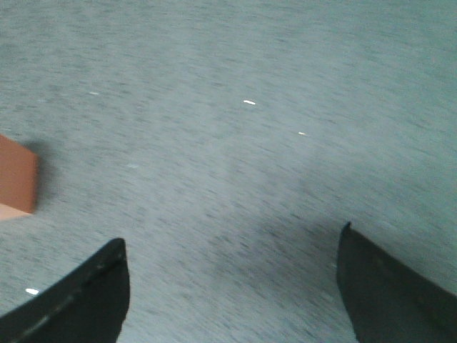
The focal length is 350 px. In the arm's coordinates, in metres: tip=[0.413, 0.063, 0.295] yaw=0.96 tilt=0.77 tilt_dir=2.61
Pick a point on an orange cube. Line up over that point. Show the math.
Orange cube: pixel (16, 181)
Spot straight below the gripper: (251, 293)
Offset right in the image ≈ -0.198 m
Offset up in the image ≈ 0.092 m
Image right, in the arm's axes = (cos(yaw), sin(yaw)) = (cos(0.96), sin(0.96)) = (0.574, 0.819)
Image up, in the arm's axes = (-sin(yaw), cos(yaw)) = (-0.819, 0.574)
Move = offset right × image right + offset up × image up = -0.198 × (0.574, 0.819) + 0.092 × (-0.819, 0.574) = (-0.189, -0.109) m
Goal = tip + move = (0.413, 0.063) + (-0.189, -0.109) = (0.224, -0.046) m
Length of the move = √((-0.189)² + (-0.109)²) = 0.218 m
Already lined up (within 0.02 m)? 0.218 ≥ 0.02, so no
